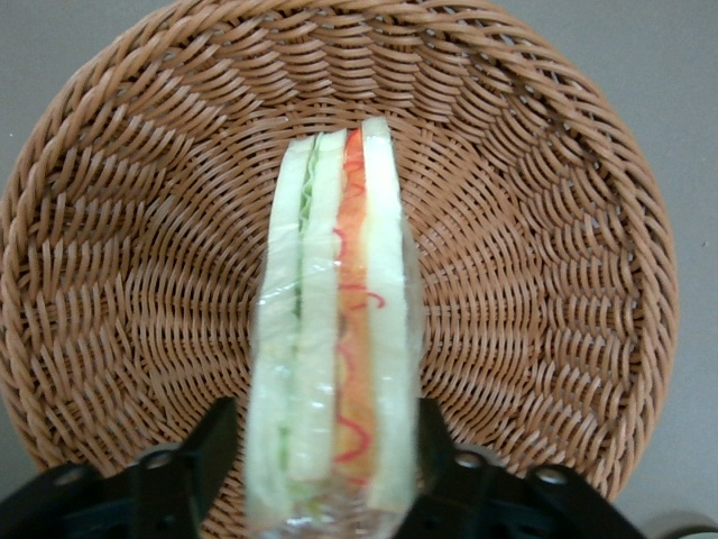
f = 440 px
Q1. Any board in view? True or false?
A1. False

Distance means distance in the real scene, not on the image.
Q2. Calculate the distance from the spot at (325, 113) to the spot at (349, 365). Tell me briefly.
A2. Around 0.132 m, point to point.

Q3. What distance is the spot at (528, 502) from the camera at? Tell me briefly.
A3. Close to 0.102 m.

